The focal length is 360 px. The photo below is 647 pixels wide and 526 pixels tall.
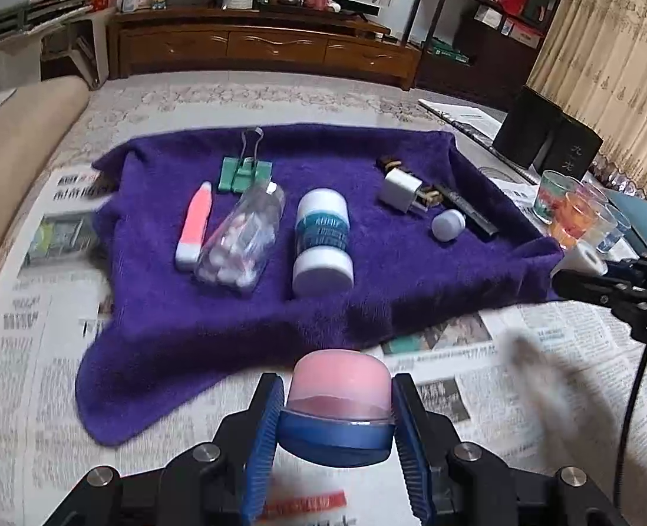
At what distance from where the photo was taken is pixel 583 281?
7.07 inches

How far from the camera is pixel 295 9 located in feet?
5.344

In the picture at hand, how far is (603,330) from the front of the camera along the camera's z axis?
0.265 metres

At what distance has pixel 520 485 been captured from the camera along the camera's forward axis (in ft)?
0.197

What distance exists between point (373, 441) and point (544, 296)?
0.816 ft

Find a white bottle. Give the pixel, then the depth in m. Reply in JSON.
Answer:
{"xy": [321, 242], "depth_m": 0.213}

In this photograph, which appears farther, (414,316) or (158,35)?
(158,35)

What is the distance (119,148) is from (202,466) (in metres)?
0.268

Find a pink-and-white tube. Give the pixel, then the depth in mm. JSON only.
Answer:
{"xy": [194, 227], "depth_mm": 232}

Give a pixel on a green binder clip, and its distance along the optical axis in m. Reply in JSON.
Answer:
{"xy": [247, 165], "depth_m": 0.284}

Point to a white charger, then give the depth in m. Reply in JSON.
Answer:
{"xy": [400, 189], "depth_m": 0.298}

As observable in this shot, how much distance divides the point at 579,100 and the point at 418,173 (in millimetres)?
2587

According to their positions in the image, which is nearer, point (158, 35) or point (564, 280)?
point (564, 280)

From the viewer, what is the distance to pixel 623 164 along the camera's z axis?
1734mm

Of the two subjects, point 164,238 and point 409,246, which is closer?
point 164,238

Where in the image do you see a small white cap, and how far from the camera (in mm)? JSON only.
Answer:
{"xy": [448, 224], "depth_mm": 284}

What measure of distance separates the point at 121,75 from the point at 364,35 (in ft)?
4.680

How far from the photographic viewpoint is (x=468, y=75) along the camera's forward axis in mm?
2206

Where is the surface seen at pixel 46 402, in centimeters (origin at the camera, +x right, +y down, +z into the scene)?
(-15.1, 7.1, 14.2)

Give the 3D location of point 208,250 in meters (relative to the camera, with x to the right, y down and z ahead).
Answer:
(-0.067, -0.008, 0.203)

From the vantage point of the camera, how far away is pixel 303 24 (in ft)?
5.718

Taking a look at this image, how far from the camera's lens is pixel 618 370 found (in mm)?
234

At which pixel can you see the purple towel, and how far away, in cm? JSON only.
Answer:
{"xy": [224, 313], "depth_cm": 16.7}
